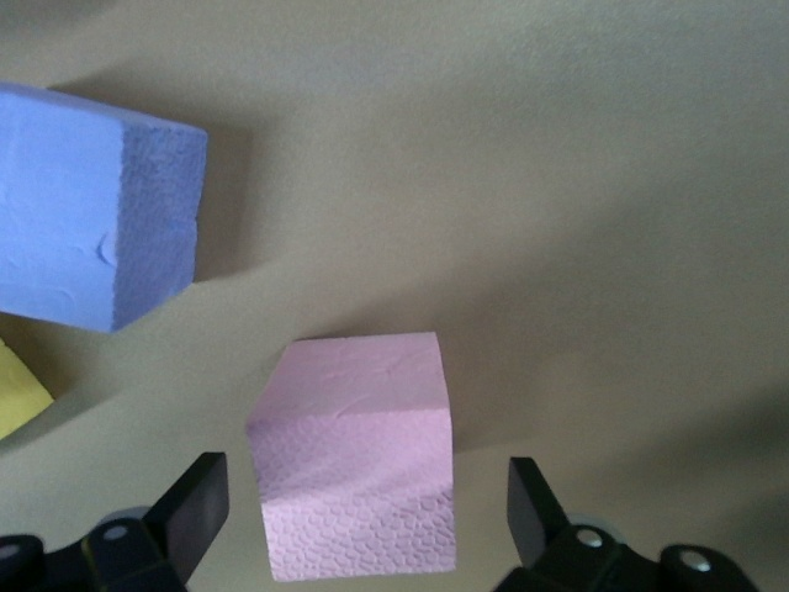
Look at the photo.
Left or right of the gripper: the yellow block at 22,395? Left.
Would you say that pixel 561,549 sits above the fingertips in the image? No.
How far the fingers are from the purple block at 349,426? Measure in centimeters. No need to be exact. 4 cm.
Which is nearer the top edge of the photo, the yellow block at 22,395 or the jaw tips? The yellow block at 22,395.
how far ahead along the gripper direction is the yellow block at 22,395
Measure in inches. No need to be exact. 1 in.
